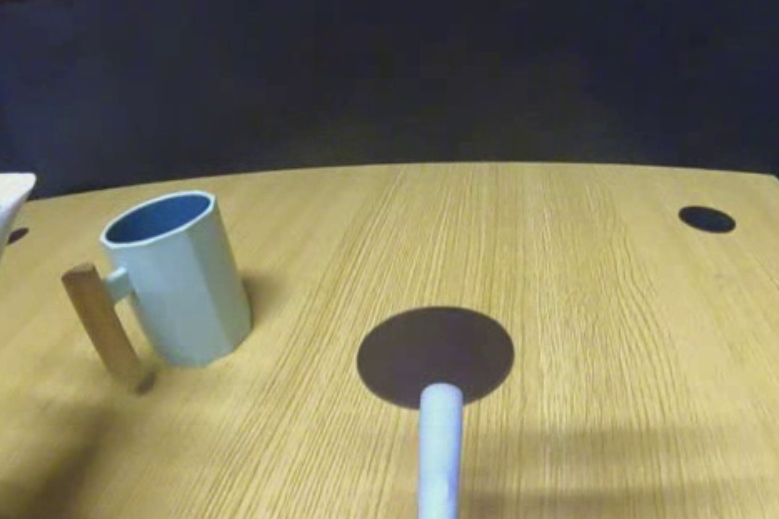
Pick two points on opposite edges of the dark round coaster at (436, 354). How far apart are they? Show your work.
Actual span ≈ 8.7 cm
Edge pixels: (358, 366), (513, 345)
Span in the image = √((513 − 358)² + (366 − 345)²) = 156 px
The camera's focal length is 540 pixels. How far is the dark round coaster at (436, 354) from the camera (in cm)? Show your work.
Depth = focal length × actual span ÷ span in the image = 540 × 8.7 ÷ 156 = 30.1 cm
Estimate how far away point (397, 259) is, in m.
0.39
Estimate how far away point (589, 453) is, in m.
0.23
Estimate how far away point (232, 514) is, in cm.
21.7
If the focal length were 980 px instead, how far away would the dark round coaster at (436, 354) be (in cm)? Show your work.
Depth = focal length × actual span ÷ span in the image = 980 × 8.7 ÷ 156 = 54.7 cm
